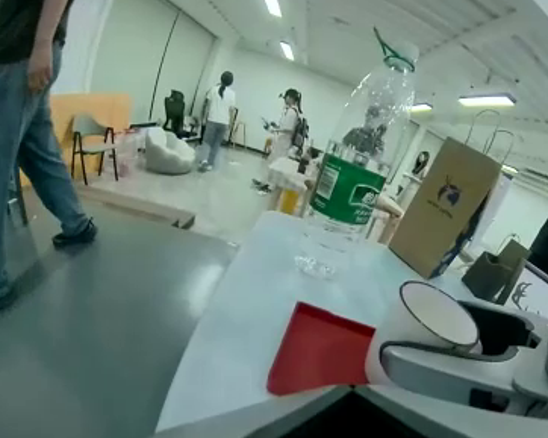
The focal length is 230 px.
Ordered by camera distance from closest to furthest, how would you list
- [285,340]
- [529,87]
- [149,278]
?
[285,340] < [149,278] < [529,87]

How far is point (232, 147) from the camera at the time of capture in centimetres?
546.2

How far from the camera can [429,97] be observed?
3.593 meters

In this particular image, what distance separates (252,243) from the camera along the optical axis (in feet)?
1.152

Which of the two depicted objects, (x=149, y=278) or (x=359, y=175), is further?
(x=149, y=278)

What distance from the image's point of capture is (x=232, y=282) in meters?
0.258

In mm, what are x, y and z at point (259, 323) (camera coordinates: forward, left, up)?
(210, 18, -99)

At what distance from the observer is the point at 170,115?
401.2cm

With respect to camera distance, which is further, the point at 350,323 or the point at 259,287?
the point at 259,287

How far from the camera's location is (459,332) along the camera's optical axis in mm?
114

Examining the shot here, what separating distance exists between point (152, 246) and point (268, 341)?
1507mm

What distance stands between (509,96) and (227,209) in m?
3.425

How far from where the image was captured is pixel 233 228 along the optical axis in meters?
2.307

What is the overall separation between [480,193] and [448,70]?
3539 mm

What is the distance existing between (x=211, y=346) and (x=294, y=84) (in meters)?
5.682

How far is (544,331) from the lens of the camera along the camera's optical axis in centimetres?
7.1

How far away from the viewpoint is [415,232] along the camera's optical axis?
408mm

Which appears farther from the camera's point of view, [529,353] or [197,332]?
[197,332]

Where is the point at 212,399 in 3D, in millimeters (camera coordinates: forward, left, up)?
(134, 51, -120)

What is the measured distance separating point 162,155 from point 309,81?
11.374ft

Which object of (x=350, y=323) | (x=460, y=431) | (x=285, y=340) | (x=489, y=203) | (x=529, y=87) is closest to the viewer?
(x=460, y=431)

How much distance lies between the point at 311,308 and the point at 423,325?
13.0 cm

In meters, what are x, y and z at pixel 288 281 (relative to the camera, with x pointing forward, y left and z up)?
(0.286, -0.016, -0.078)
